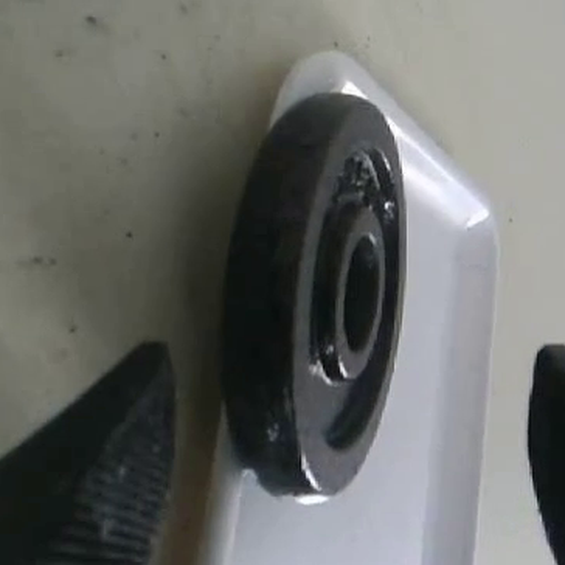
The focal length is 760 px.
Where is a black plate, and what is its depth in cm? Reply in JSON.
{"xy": [284, 315], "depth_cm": 13.8}
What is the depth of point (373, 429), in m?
0.187
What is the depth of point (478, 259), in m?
0.335
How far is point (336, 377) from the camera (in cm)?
16.5
